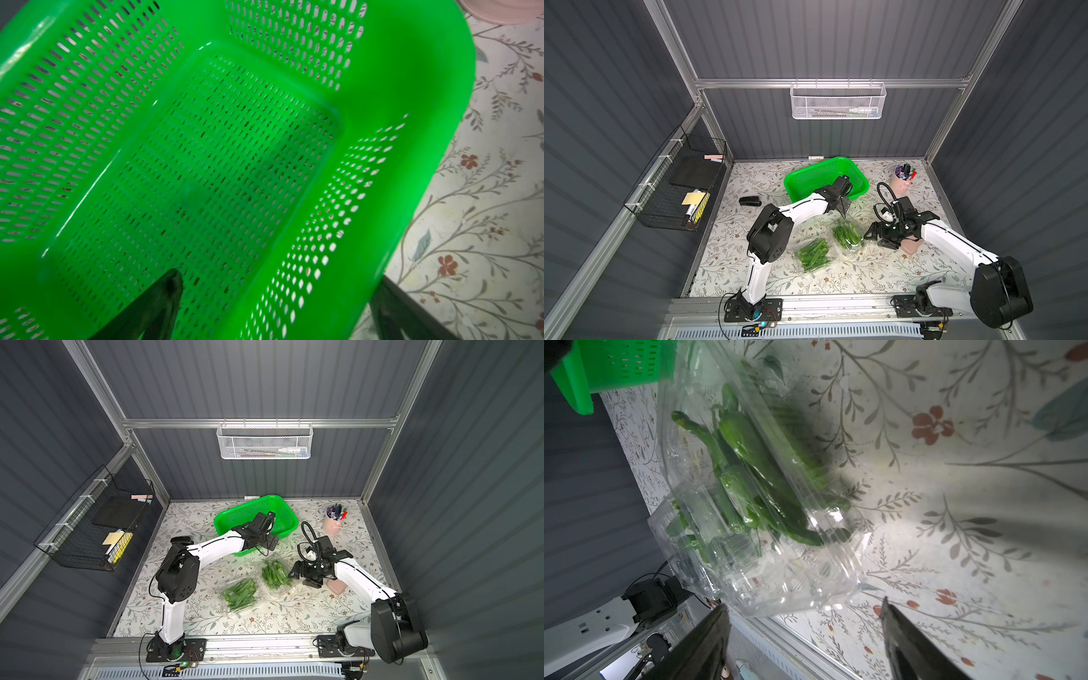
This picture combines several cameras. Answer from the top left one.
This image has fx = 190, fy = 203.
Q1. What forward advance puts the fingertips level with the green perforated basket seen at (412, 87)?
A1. The green perforated basket seen at (412, 87): 58mm.

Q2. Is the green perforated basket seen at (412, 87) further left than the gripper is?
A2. no

